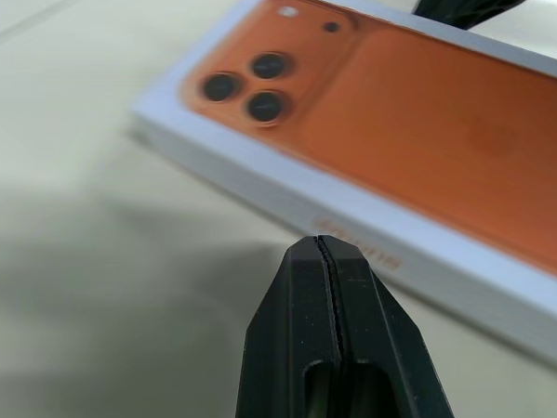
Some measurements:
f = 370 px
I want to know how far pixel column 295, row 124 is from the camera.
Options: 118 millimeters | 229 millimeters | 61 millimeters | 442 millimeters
118 millimeters
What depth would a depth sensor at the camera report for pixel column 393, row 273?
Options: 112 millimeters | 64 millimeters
112 millimeters
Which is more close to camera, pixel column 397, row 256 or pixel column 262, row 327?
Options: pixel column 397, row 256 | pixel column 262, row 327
pixel column 262, row 327
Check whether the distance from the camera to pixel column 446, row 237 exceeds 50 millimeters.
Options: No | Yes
Yes
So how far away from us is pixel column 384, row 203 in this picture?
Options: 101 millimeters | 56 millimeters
101 millimeters
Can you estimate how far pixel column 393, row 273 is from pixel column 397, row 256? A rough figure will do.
10 millimeters.
